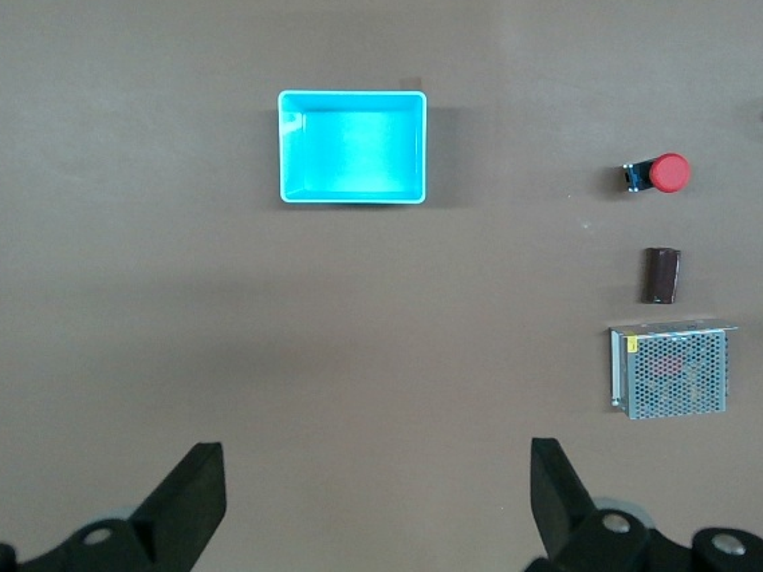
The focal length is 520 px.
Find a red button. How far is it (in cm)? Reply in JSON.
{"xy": [669, 170], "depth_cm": 52.0}
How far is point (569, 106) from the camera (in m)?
0.572
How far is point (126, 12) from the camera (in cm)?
55.9
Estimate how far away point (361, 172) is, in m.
0.587
